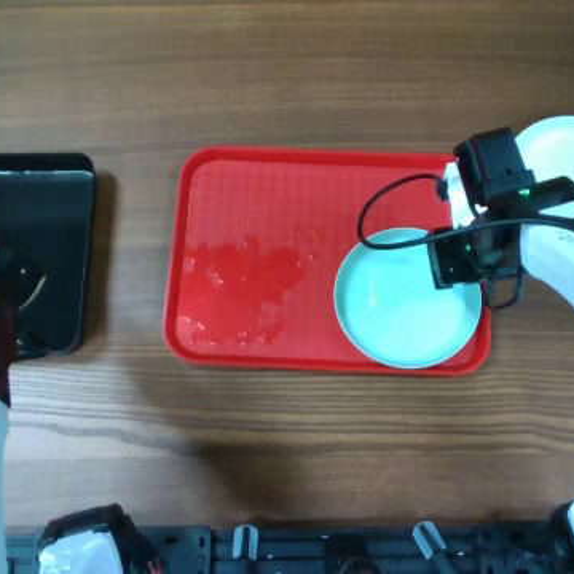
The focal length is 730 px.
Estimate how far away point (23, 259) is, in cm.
65.0
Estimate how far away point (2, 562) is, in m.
0.454
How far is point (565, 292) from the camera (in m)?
0.585
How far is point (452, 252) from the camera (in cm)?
80.5
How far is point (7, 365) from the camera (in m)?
0.507
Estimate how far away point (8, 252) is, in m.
0.645
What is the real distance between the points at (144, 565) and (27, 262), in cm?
32.2
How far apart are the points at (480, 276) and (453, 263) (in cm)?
3.3
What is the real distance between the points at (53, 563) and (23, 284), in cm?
24.5
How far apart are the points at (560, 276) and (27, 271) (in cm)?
46.0
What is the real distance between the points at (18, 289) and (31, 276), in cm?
1.6
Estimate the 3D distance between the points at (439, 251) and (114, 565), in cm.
45.7
